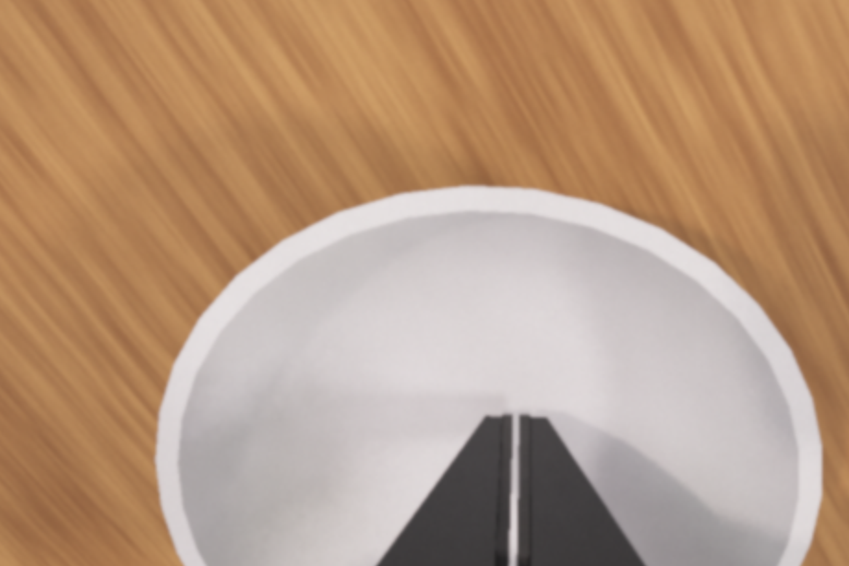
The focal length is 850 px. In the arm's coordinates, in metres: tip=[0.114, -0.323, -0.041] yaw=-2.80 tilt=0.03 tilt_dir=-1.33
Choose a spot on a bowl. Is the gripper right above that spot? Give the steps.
Bowl: pixel (453, 340)
Where the gripper would land: (516, 412)
Gap right in the picture ~ -0.011 m
Gap up in the picture ~ 0.014 m
Picture right, in the arm's axes = (cos(yaw), sin(yaw)) = (cos(-2.80), sin(-2.80)) = (-0.942, -0.335)
Picture up, in the arm's axes = (-sin(yaw), cos(yaw)) = (0.335, -0.942)
Move = gap right * picture right + gap up * picture up = -0.011 * (-0.942, -0.335) + 0.014 * (0.335, -0.942) = (0.015, -0.010) m
Target = tip + move = (0.114, -0.323) + (0.015, -0.010) = (0.129, -0.333) m
Distance to move = sqrt(0.015**2 + (-0.010)**2) = 0.018 m
Lined up (within 0.02 m)? 0.018 < 0.02, so yes
